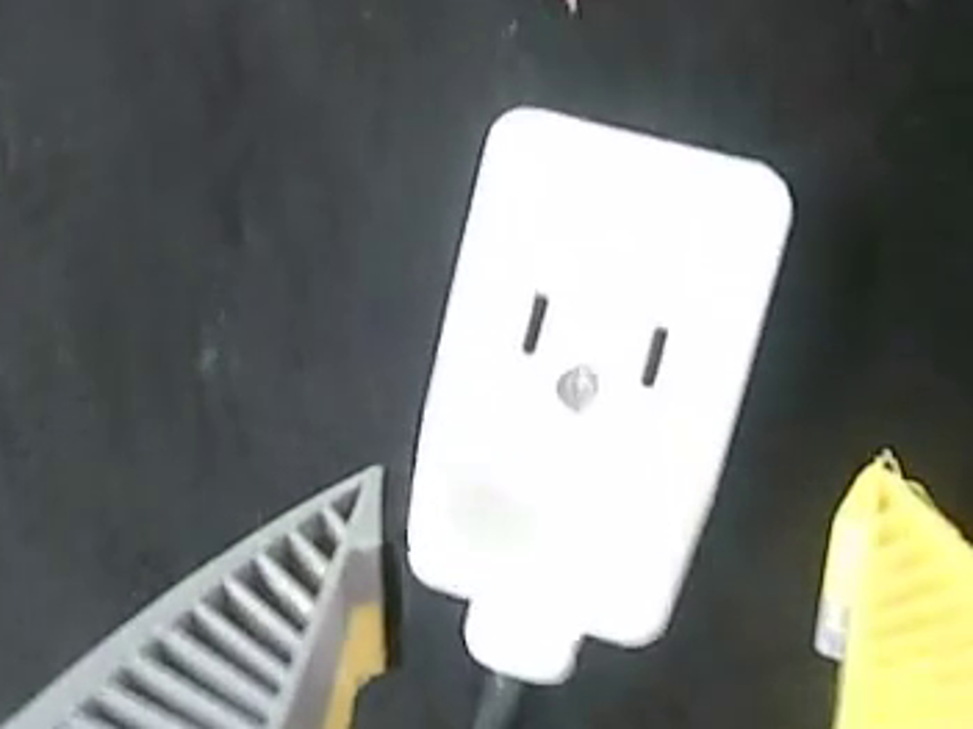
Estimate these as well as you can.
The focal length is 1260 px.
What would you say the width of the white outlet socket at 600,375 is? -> Roughly 3.1 centimeters.
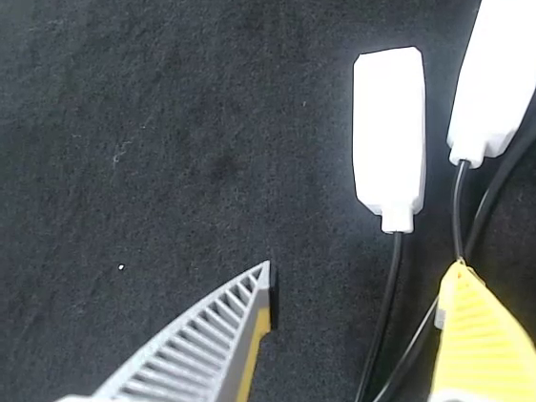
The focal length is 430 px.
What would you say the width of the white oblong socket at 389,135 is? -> Roughly 2.2 centimeters.
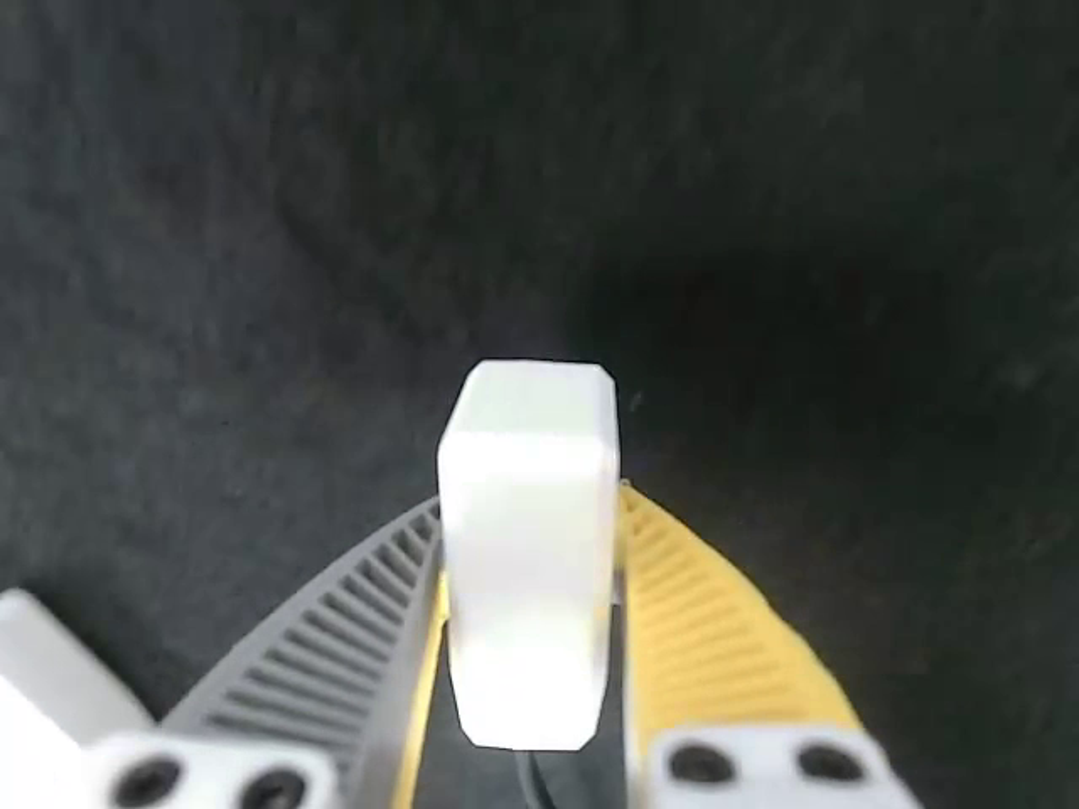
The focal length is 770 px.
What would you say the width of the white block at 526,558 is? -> Roughly 2.4 centimeters.
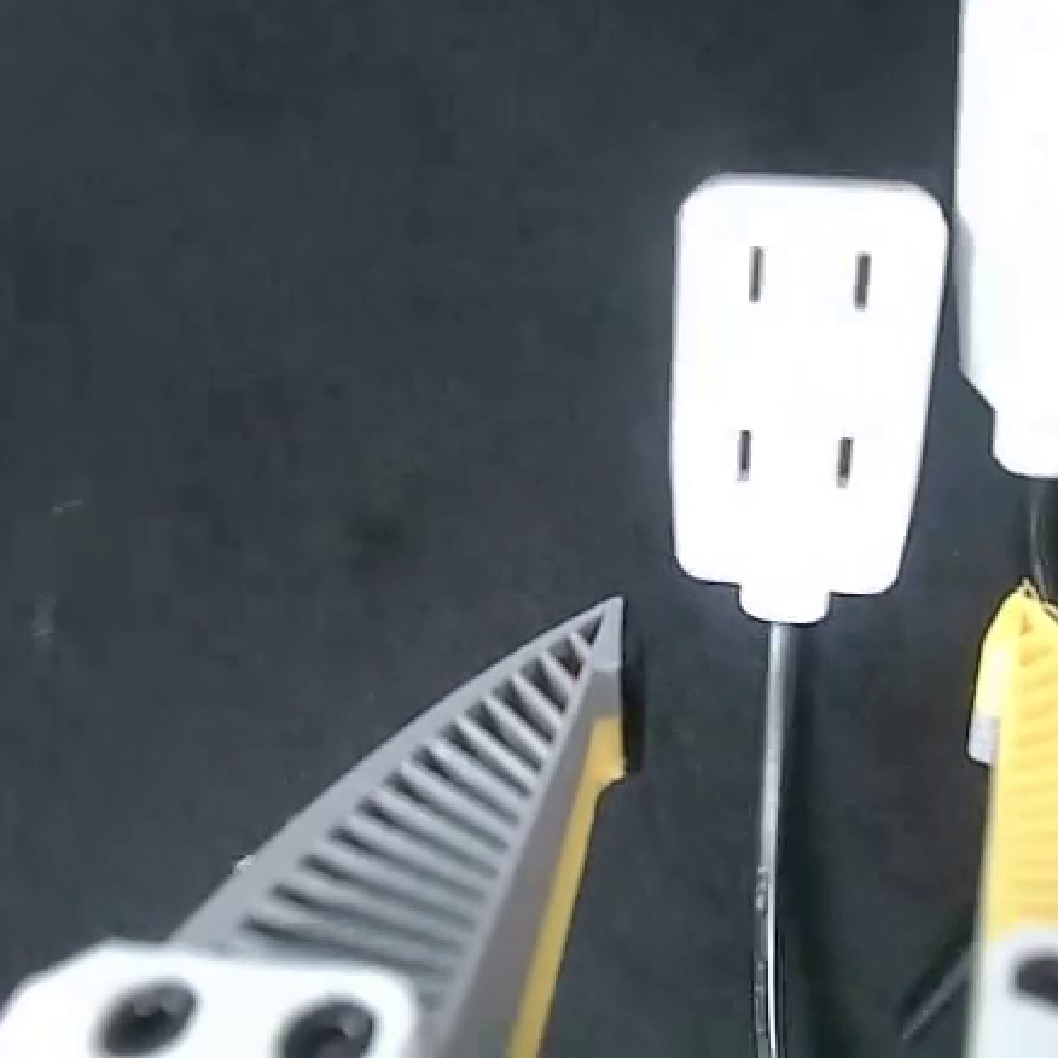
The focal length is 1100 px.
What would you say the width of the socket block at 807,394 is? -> Roughly 2.8 centimeters.
